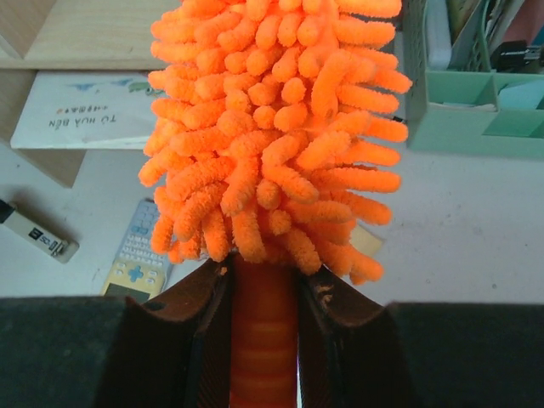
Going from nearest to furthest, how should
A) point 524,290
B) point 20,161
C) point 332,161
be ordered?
1. point 332,161
2. point 524,290
3. point 20,161

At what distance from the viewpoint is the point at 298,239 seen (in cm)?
10.4

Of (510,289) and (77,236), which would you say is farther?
(77,236)

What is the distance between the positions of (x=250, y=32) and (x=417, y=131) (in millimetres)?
401

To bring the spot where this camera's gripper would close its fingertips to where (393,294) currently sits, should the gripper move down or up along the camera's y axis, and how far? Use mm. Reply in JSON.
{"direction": "down", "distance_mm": 89}

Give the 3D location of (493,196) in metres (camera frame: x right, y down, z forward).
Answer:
(0.301, -0.015, 0.453)

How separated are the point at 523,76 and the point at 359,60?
0.439 m

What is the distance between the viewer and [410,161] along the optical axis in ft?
1.593

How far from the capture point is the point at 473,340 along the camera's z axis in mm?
32

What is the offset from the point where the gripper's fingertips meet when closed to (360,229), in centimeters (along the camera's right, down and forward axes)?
(12.0, 1.2, 29.5)

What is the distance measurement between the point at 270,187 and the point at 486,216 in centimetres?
44.5

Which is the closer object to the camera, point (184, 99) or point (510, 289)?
point (184, 99)

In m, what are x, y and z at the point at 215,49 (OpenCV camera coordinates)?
(-0.018, -0.051, 0.109)

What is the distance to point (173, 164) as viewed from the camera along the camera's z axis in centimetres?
11.0

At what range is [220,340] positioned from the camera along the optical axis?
0.279ft

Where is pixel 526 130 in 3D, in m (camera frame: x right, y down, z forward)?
(0.347, -0.105, 0.453)

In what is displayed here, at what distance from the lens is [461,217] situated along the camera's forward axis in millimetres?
445

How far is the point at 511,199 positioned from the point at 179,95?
48.9 cm

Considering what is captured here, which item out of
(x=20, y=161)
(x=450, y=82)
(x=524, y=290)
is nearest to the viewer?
(x=524, y=290)

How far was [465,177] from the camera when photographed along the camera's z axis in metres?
0.468

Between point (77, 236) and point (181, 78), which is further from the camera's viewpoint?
point (77, 236)

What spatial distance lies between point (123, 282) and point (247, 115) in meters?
0.398

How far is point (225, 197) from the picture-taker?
104 millimetres

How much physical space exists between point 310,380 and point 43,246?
0.480m

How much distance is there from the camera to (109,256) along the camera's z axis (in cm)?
46.8

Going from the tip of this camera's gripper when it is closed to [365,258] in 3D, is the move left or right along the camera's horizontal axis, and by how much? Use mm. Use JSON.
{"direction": "right", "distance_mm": 34}

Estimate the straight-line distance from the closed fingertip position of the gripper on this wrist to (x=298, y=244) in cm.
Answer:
4.7
